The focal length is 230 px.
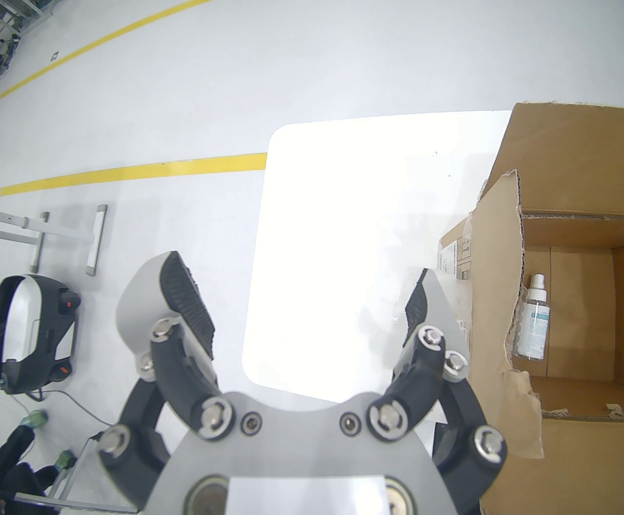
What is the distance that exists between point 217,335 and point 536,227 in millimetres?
1243

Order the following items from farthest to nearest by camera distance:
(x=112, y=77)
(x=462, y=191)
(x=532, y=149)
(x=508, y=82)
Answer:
(x=112, y=77)
(x=508, y=82)
(x=462, y=191)
(x=532, y=149)

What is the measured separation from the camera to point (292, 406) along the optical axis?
3.398 feet

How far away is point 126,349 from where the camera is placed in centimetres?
131.4

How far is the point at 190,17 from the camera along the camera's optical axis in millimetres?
1643

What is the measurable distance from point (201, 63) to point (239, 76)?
14.79 inches

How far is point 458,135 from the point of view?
451 mm

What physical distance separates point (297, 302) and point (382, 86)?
4.195 feet

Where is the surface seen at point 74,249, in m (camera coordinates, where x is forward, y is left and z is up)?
(1.569, 1.635, 0.076)

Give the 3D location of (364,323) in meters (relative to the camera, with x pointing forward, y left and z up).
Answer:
(0.448, -0.118, -0.120)

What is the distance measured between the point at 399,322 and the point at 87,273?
1.908m

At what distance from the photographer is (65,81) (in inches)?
77.36

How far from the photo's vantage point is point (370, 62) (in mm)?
1213

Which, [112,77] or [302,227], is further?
[112,77]

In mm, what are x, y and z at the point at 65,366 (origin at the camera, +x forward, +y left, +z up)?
(1350, 1504, -663)

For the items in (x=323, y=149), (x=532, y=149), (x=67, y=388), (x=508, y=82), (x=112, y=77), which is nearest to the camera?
(x=532, y=149)

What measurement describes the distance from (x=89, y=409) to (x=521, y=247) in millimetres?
2083

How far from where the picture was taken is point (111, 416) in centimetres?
127.0

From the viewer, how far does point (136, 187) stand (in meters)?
1.490

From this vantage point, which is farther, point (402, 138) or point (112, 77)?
point (112, 77)

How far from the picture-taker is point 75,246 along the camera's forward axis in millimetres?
1572

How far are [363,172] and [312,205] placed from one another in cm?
12.8
